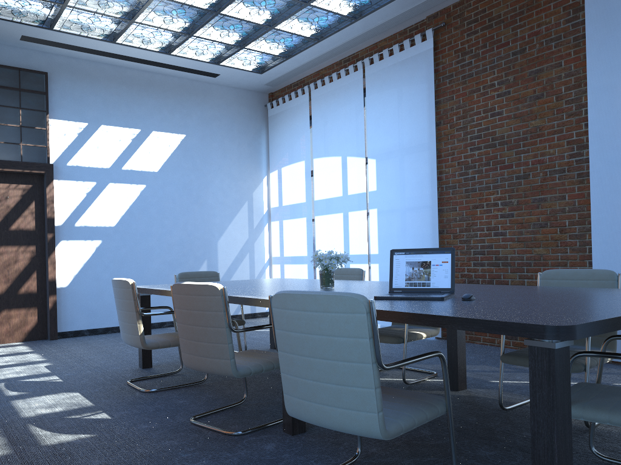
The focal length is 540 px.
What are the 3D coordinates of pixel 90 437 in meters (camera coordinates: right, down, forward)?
(-1.33, 1.11, 3.25)

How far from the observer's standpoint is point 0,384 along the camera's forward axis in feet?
15.6

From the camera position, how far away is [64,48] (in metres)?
8.10

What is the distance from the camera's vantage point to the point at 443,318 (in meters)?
2.15

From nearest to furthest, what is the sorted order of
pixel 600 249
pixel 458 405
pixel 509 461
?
pixel 509 461 < pixel 458 405 < pixel 600 249

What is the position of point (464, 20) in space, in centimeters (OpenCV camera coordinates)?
(178, -270, 622)

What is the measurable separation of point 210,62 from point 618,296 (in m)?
6.86

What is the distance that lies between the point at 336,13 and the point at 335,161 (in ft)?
7.13

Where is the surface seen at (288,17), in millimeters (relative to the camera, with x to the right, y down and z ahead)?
(-273, -2911, 6617)

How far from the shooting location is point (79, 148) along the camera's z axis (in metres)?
7.72

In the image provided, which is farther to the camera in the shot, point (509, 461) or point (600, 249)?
point (600, 249)

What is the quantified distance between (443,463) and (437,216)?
4.17 meters

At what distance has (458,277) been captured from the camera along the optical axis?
6360 millimetres

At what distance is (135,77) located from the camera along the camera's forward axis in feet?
27.0

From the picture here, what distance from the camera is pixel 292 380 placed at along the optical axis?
2.28m

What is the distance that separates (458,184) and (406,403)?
4.44 meters

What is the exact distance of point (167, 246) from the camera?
27.8ft

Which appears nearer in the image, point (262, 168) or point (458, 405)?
point (458, 405)

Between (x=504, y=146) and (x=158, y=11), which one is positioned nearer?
(x=504, y=146)

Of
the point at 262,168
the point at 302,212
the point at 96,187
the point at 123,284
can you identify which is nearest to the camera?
the point at 123,284

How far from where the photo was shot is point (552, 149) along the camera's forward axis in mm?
5398

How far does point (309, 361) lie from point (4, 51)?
7183 millimetres

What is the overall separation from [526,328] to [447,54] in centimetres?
535
